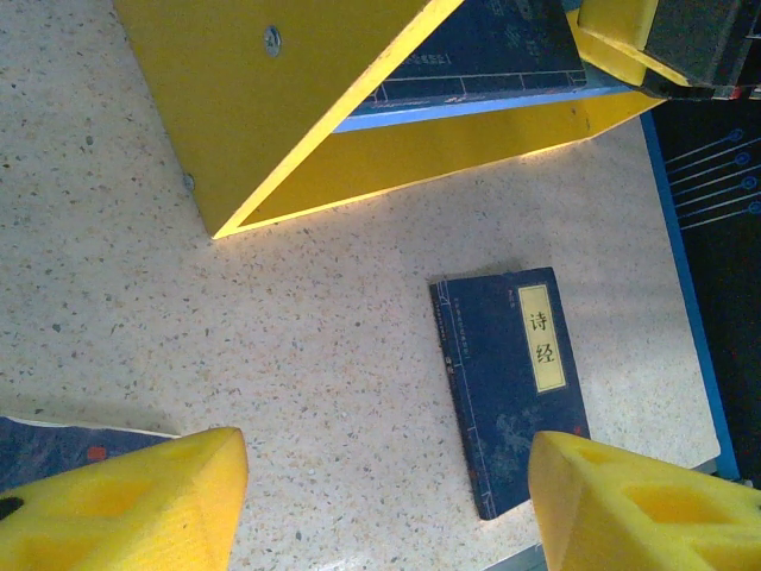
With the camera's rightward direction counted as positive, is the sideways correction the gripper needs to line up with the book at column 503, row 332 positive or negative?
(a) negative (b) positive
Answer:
(b)
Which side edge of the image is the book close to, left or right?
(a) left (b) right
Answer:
(b)
